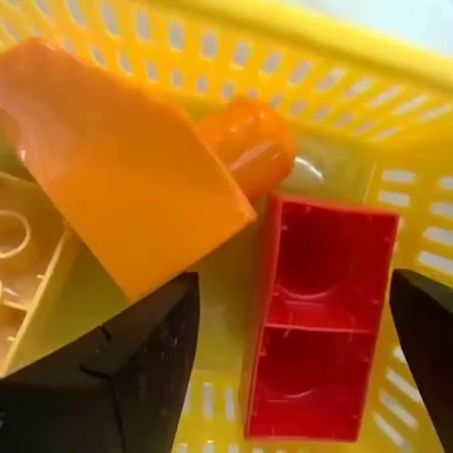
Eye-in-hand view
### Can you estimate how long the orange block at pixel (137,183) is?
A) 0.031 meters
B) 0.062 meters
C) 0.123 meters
B) 0.062 meters

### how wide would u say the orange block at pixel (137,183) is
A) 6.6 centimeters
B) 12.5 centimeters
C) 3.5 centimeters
C) 3.5 centimeters

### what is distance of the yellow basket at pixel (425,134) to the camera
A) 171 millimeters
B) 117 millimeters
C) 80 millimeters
B) 117 millimeters

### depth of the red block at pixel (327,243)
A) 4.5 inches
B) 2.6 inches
A) 4.5 inches

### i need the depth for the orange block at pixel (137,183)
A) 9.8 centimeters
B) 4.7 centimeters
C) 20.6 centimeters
A) 9.8 centimeters

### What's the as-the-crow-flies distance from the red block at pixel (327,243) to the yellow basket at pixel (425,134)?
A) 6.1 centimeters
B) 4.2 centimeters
B) 4.2 centimeters

